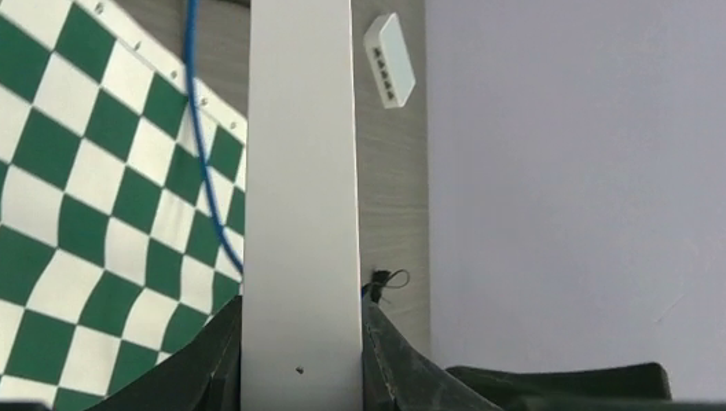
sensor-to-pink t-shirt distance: no pink t-shirt in view
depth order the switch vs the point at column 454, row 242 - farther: the point at column 454, row 242
